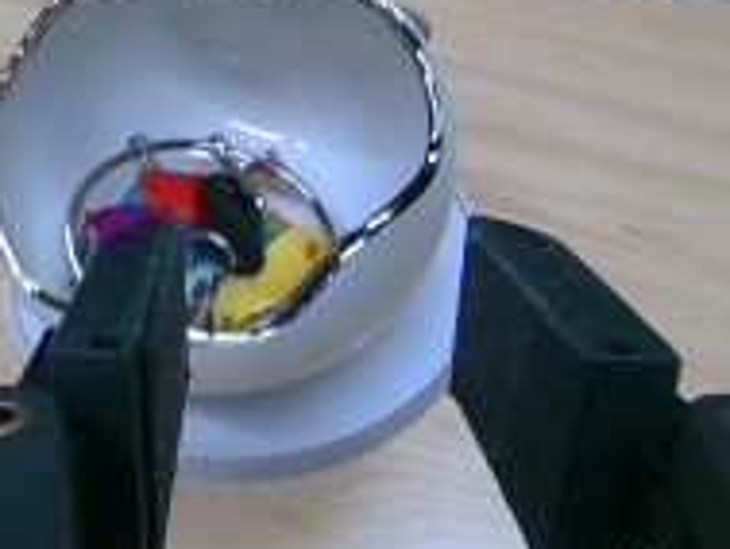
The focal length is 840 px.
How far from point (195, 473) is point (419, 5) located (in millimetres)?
268

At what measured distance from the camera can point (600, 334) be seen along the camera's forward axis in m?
0.081

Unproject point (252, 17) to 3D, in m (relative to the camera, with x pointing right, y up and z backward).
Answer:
(-0.035, 0.080, -0.259)

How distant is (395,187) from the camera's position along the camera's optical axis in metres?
0.257

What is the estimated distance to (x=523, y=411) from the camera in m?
0.091

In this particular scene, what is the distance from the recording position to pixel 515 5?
1.379 feet

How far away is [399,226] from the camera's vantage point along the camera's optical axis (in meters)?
0.208

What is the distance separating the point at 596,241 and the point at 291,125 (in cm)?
12.3

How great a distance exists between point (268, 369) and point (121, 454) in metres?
0.141

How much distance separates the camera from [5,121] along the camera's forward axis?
23.2 cm

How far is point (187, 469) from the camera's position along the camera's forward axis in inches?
9.83

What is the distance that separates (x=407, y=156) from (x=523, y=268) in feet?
0.505

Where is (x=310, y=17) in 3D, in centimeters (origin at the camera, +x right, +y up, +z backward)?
(-1.6, 7.6, -24.8)

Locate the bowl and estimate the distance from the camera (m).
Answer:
(210,172), 0.275 m

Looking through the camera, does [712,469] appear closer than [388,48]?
Yes

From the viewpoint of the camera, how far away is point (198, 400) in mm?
256

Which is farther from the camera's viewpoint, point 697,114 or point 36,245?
point 697,114

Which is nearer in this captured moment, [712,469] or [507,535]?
[712,469]
